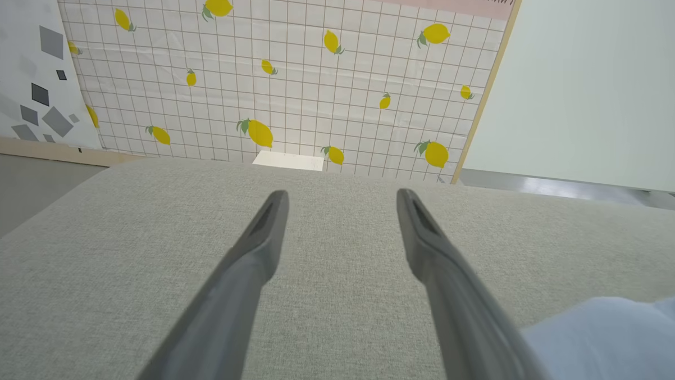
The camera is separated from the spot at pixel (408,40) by seven hundred forty millimetres.
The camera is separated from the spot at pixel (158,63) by seven hundred eighty-three millimetres.
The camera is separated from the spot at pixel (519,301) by two hundred thirty-nine millimetres.
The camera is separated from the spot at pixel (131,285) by two hundred seventeen millimetres.
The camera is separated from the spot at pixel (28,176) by nine hundred thirteen millimetres.
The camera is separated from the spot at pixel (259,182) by three hundred seventy-one millimetres.
